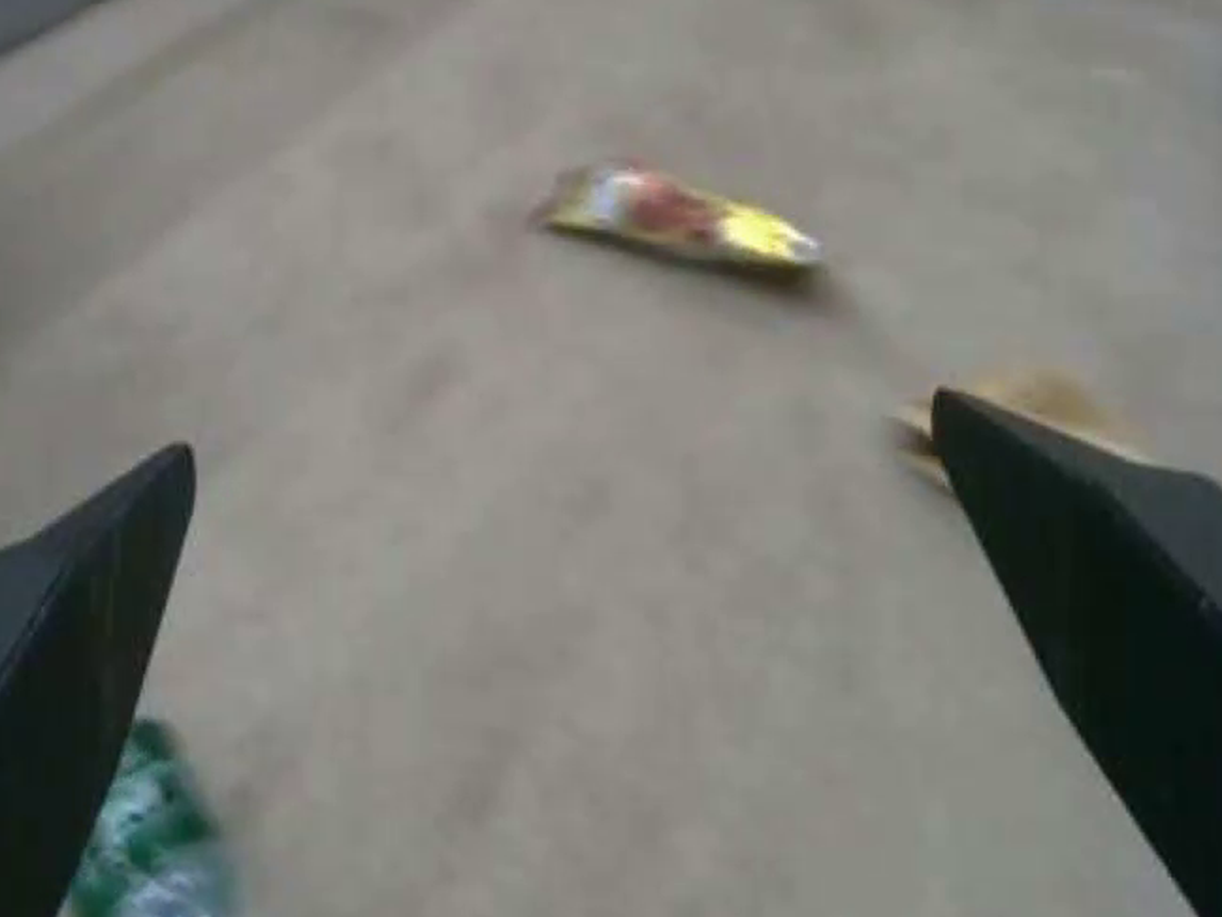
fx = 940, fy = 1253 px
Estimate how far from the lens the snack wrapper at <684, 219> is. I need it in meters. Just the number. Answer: 0.641
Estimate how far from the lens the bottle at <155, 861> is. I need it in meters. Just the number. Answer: 0.341
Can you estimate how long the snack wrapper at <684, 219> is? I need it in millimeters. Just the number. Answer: 190
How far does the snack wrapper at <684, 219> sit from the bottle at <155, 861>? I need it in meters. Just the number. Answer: 0.445
